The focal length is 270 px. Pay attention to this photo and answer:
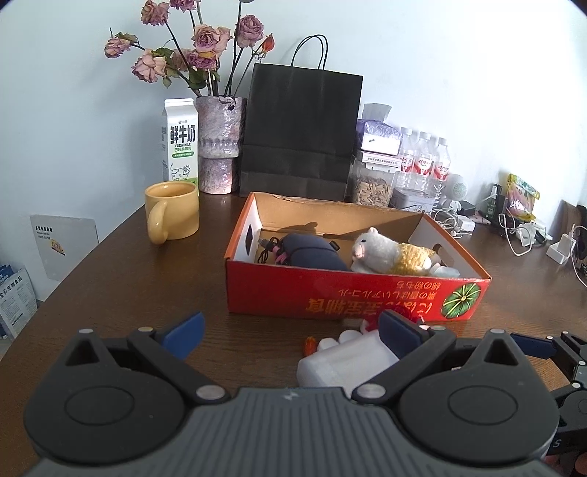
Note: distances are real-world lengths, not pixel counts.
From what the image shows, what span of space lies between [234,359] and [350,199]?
0.530 m

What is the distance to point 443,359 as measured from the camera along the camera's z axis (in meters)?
0.078

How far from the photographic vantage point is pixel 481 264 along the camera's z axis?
0.484 meters

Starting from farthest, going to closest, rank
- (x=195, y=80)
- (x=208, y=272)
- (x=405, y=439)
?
(x=195, y=80)
(x=208, y=272)
(x=405, y=439)

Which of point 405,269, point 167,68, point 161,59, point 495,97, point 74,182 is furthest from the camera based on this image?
point 74,182

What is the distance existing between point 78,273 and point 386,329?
40.6 centimetres

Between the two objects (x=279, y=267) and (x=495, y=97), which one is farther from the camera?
(x=495, y=97)

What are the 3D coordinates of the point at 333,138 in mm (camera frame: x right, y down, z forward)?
(96, -244, 589)

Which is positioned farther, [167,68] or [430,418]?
[167,68]

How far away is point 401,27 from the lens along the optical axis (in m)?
0.534

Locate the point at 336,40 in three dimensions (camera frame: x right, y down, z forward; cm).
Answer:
(12.0, -53.8, 56.5)

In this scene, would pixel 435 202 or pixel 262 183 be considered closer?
pixel 262 183

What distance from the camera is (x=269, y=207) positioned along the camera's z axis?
475mm

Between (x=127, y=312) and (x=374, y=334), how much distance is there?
26.9cm

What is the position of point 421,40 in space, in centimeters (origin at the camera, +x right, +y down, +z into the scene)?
(36.9, -57.8, 54.7)

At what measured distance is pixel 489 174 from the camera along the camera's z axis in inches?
28.57

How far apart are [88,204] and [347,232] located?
86.5cm

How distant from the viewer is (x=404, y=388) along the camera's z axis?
0.061 metres

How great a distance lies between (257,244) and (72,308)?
29.9cm

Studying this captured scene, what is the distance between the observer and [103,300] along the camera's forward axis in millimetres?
280

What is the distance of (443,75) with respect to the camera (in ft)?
1.943

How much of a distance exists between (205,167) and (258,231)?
28.1 cm

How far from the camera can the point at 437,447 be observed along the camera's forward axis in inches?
1.45
